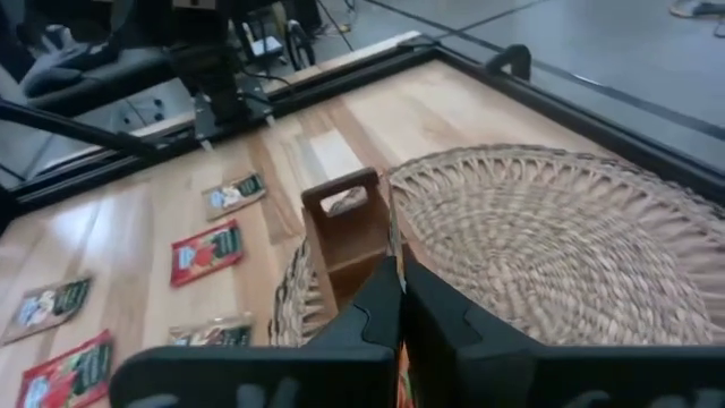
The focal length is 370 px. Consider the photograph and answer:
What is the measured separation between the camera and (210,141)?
0.574 m

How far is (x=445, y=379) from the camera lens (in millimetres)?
64

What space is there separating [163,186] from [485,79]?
0.489 meters

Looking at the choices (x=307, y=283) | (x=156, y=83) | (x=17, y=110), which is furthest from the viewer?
(x=156, y=83)

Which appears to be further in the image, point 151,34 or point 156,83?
point 156,83

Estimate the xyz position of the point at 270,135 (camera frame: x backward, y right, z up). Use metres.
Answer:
(-0.568, -0.144, 0.109)

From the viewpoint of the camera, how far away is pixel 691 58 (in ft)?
6.521

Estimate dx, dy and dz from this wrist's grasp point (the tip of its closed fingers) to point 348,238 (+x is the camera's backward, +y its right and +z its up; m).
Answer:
(-0.234, -0.025, -0.012)

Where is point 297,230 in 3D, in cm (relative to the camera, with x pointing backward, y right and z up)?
(-39.1, -7.0, -2.6)

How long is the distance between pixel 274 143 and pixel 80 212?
291 mm

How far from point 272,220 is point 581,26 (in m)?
3.026

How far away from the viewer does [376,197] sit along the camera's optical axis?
1.075 feet

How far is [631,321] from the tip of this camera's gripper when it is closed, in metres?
0.224

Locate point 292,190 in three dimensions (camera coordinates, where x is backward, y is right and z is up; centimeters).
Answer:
(-44.5, -8.5, 1.9)

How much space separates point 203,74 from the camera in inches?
21.30

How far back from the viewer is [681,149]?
0.335m

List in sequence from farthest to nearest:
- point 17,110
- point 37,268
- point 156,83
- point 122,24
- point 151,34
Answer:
1. point 156,83
2. point 17,110
3. point 37,268
4. point 151,34
5. point 122,24

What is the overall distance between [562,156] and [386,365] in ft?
1.322

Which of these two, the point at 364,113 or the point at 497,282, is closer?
the point at 497,282

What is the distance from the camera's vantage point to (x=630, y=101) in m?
1.825

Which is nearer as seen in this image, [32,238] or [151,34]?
[151,34]

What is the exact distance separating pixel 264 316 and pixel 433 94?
15.71 inches

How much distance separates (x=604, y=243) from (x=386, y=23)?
3.609 metres

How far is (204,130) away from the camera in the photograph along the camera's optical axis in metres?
0.571

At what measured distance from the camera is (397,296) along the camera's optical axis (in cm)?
8.0

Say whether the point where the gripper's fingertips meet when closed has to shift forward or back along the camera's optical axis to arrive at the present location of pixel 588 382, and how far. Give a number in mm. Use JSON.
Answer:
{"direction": "back", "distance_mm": 73}

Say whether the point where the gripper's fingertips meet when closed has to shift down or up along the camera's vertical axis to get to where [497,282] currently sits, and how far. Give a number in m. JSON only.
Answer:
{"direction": "down", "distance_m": 0.041}
